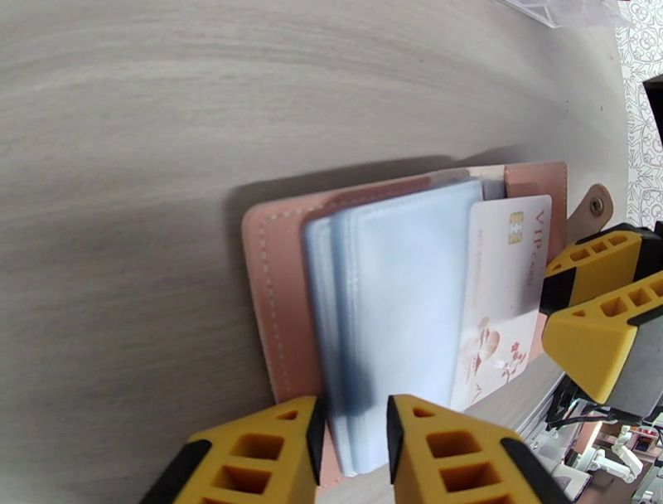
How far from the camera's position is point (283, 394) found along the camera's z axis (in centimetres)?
8.3

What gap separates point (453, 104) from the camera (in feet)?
0.37

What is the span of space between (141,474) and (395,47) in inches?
5.68

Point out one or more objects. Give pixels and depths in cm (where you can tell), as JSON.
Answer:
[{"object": "crinkly clear pouch", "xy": [572, 8]}, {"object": "blue-grey sleeves", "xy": [406, 290], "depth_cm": 9.1}]

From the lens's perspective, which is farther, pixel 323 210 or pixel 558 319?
pixel 558 319

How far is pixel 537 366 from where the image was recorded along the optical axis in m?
0.23

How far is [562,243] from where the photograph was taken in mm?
147

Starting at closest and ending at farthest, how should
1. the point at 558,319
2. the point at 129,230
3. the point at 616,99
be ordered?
1. the point at 129,230
2. the point at 558,319
3. the point at 616,99

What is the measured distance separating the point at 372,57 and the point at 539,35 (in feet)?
0.51

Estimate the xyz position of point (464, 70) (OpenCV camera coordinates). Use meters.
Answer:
(0.047, -0.067, 0.114)

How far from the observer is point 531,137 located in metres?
0.16

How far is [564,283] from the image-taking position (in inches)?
5.21

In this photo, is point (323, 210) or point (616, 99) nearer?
point (323, 210)

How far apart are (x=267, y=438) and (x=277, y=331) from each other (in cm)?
2.6

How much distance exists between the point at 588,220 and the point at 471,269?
97 mm

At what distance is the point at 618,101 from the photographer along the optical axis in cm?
38.0

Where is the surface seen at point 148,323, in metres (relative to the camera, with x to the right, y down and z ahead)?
(-0.042, 0.017, 0.065)

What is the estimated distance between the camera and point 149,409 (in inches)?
2.60
